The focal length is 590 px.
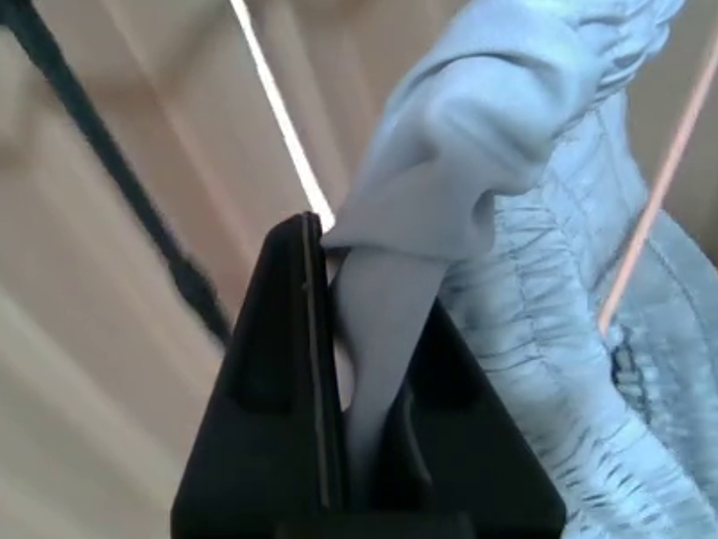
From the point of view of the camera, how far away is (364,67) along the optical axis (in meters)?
0.700

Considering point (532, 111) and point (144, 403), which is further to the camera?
point (144, 403)

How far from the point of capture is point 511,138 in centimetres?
9.5

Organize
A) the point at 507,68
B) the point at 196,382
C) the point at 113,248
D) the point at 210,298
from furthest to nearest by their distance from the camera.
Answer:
the point at 196,382, the point at 113,248, the point at 210,298, the point at 507,68

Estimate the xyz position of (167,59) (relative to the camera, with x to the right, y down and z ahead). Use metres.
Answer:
(-0.209, -0.230, 0.621)

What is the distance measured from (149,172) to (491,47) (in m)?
0.653

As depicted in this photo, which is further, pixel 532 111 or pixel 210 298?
pixel 210 298

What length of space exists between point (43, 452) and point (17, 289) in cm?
35.3

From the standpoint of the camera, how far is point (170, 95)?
2.150ft

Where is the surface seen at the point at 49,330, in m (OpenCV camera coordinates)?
(-0.409, 0.081, 0.736)

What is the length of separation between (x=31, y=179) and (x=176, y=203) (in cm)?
17.2

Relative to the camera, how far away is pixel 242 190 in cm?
75.0

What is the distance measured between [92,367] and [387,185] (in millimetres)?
822

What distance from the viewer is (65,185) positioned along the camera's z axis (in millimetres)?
664

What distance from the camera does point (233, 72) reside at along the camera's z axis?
630 mm

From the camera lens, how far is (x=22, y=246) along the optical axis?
663 millimetres

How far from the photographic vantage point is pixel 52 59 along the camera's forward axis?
391mm

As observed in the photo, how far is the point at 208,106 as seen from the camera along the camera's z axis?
26.06 inches

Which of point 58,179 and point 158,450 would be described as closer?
point 58,179

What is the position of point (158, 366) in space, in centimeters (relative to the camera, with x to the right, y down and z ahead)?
(-30.8, 15.0, 87.8)

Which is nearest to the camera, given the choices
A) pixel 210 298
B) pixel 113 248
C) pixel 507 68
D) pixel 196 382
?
pixel 507 68

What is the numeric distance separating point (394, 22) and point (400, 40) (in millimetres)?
23

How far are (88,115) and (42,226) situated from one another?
309 millimetres
